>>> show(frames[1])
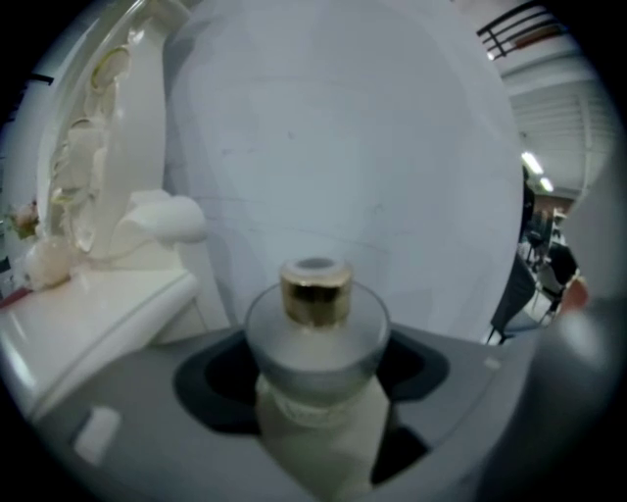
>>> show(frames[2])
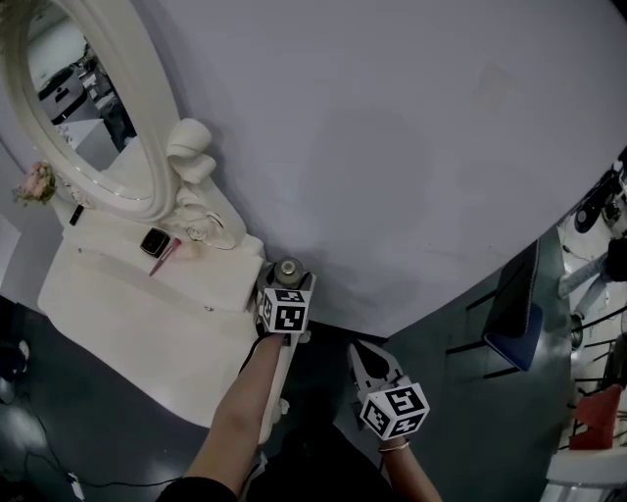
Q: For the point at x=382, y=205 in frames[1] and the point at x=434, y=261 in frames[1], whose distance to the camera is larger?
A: the point at x=434, y=261 in frames[1]
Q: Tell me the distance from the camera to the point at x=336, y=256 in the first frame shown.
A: 5.0 inches
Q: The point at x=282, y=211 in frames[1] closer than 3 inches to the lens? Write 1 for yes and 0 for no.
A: 0
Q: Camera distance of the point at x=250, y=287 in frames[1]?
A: 5.0 inches
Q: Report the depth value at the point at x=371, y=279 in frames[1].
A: 5.4 inches
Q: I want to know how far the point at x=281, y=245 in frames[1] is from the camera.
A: 4.7 inches
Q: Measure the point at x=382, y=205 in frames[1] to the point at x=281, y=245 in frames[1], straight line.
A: 3.6 inches
